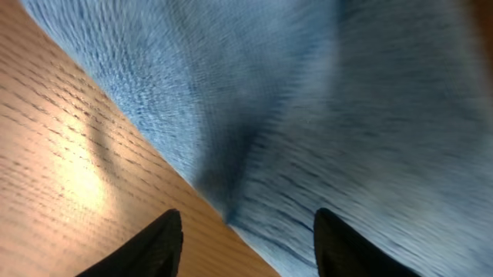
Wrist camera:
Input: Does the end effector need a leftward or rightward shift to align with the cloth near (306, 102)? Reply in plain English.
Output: Relative to my fingers, the cloth near (306, 102) is on my right.
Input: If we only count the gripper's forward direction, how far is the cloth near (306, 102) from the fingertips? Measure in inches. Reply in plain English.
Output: The axial distance from the jaws to the cloth near (306, 102) is 1.5 inches.
